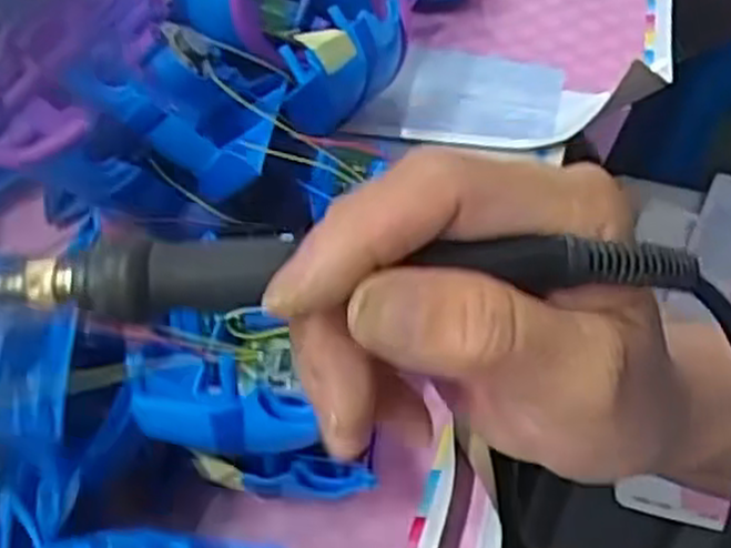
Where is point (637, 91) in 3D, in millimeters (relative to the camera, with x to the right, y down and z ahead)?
(127, -86, 426)

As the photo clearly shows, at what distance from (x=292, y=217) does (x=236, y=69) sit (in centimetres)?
7.0

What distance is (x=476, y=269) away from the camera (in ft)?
0.671

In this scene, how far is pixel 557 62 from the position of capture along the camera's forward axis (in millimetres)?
488

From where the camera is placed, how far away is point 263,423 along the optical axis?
259mm

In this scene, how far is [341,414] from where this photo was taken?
215 millimetres

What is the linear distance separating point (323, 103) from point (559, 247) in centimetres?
18.7

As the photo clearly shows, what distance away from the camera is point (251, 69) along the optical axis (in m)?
0.384

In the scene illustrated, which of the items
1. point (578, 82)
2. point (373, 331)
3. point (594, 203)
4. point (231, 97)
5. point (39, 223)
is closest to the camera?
point (373, 331)

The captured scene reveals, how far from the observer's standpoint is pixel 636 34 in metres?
0.514

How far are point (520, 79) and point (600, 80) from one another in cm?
4.2

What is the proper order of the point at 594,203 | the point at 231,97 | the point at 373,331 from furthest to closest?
the point at 231,97
the point at 594,203
the point at 373,331

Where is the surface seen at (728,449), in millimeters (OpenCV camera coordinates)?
(108, 53, 274)

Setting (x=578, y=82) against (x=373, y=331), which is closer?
(x=373, y=331)

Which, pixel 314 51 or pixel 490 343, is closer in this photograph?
pixel 490 343

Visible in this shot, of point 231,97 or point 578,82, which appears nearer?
point 231,97

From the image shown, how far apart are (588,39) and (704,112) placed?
718 millimetres

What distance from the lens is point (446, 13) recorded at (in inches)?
20.18

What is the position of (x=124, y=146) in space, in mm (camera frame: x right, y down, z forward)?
(-91, -48, 330)

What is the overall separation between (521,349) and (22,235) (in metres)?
0.289

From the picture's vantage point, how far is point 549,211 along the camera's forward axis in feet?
0.688

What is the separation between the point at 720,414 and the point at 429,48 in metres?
0.286

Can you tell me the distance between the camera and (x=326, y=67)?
14.72 inches
